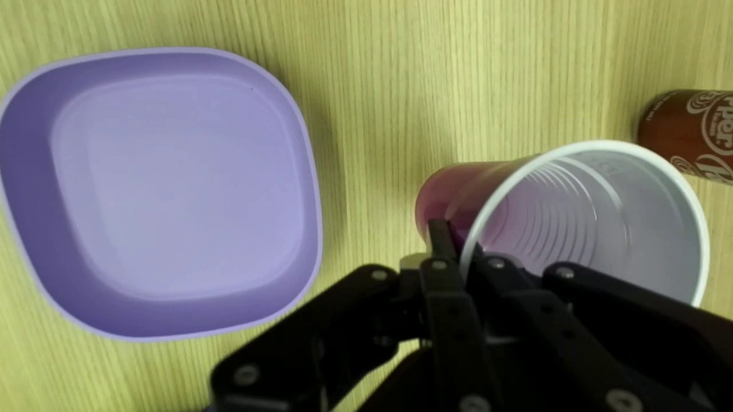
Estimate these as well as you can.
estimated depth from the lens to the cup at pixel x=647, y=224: 6.5 inches
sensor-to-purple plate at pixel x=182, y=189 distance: 11.2 inches
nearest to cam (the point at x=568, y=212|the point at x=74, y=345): The point at x=568, y=212
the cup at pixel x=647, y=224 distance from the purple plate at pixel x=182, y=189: 10.4 inches
